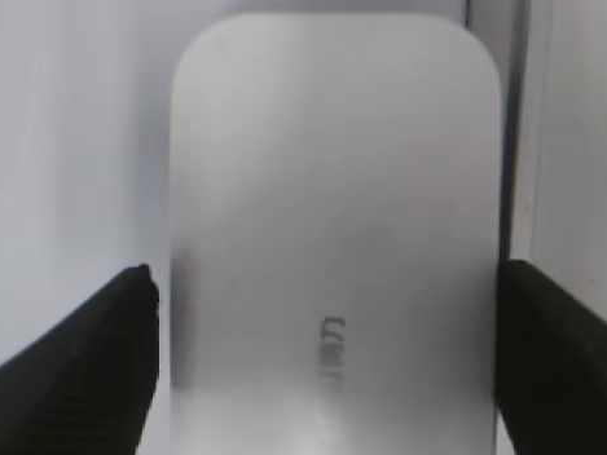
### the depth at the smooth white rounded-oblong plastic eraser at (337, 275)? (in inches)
About 4.6 inches.

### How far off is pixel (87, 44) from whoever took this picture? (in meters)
About 0.148 meters.

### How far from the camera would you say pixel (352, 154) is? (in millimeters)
About 113 millimeters.

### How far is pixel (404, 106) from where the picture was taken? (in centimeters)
About 11.1 centimeters.

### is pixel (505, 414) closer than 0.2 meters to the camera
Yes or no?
Yes.

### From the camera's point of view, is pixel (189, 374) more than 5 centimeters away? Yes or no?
Yes.

